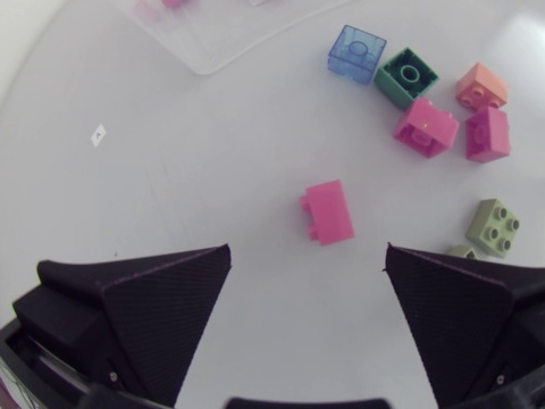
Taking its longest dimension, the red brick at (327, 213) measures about 31 mm.
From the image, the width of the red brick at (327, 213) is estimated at 20 mm.
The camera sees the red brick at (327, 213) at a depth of 132 mm.
